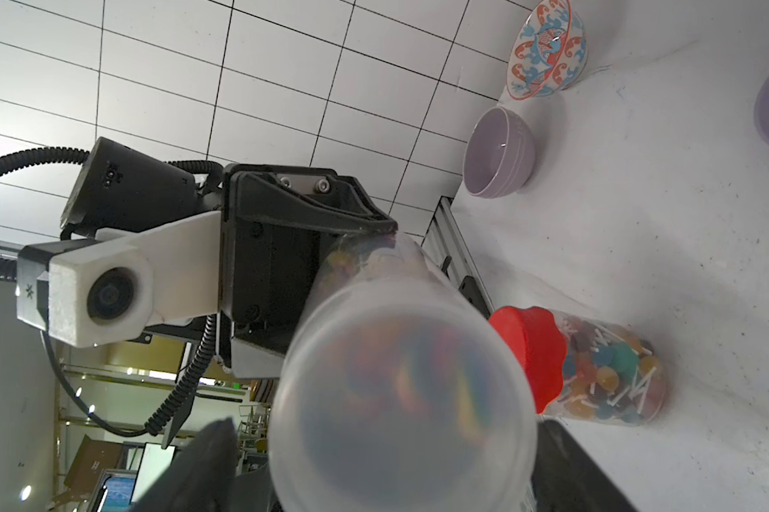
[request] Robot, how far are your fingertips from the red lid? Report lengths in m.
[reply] 0.246 m.
